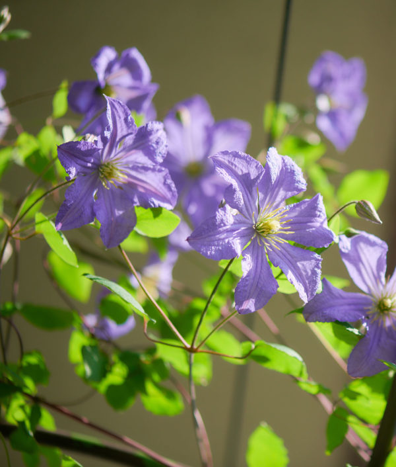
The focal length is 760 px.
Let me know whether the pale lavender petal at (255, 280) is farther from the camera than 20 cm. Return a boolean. True
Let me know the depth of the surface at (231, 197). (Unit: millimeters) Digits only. 405
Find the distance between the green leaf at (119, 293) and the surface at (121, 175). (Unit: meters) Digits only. 0.073
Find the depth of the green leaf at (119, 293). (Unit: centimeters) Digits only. 39.1
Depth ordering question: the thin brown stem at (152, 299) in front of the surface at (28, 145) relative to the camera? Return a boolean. True
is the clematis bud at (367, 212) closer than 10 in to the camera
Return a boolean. False
